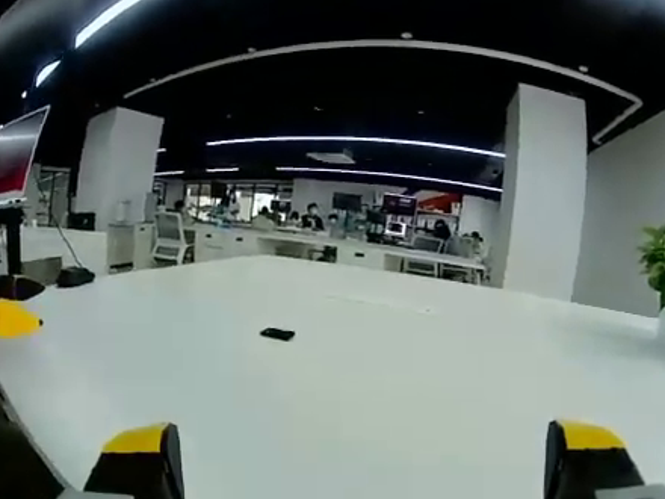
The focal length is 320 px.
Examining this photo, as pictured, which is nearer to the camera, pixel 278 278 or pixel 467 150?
pixel 278 278

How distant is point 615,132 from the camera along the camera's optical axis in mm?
2447

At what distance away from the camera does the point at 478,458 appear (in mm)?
173

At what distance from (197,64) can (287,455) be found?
14.024ft

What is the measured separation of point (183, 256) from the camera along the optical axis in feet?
10.746

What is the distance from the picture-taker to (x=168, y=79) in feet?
11.331

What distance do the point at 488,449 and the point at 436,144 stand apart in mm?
5253

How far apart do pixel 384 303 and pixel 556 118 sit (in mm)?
3041

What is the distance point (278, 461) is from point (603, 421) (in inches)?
12.21

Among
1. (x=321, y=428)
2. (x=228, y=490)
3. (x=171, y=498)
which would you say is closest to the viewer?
(x=171, y=498)

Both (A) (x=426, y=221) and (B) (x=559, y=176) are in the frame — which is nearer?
(B) (x=559, y=176)

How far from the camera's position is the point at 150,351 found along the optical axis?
0.299 meters

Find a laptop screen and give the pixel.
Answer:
(11, 150)

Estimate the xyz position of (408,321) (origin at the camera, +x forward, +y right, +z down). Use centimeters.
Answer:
(52.3, 13.0, 12.2)

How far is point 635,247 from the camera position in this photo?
2.047m

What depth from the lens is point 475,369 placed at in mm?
333

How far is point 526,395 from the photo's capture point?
0.266m

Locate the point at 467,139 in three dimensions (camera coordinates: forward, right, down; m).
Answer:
(4.529, 2.076, -1.801)
